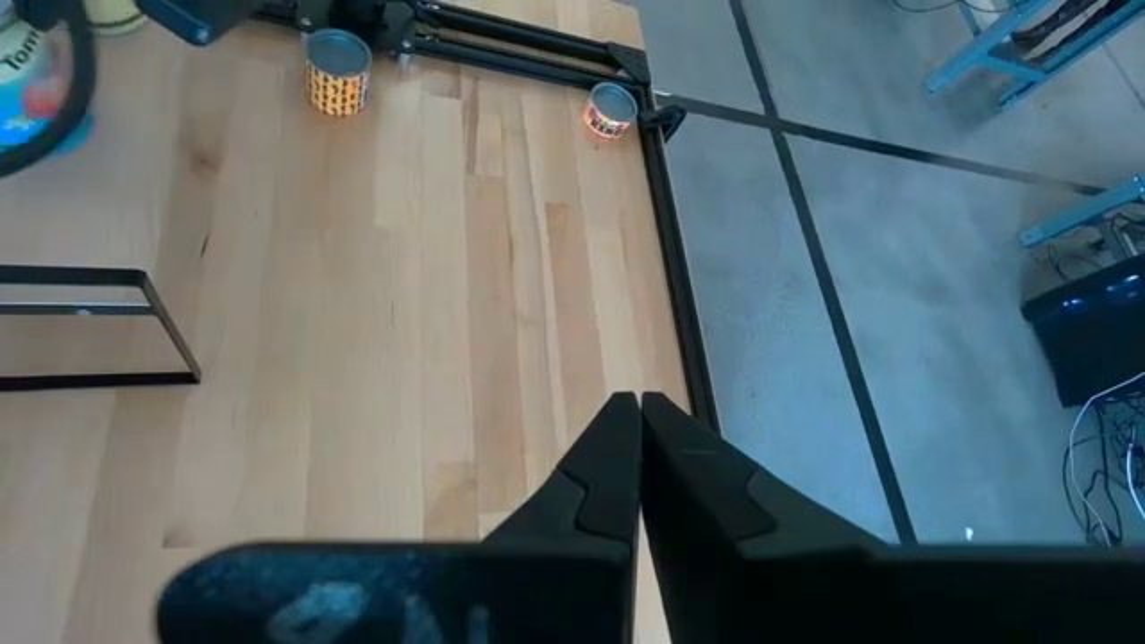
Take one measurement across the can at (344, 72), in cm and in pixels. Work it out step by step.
Real size ≈ 6.1 cm
Edge pixels: (306, 72), (369, 72)
Size in the image = 369 − 306 = 63 px
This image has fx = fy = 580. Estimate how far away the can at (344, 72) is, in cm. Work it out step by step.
Depth = focal length × real size ÷ size in the image = 580 × 6.1 ÷ 63 = 56.2 cm
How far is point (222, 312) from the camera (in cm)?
50.2
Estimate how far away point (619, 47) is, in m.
0.812
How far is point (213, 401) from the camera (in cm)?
47.2
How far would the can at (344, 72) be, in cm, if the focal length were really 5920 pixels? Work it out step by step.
Depth = focal length × real size ÷ size in the image = 5920 × 6.1 ÷ 63 = 573.2 cm
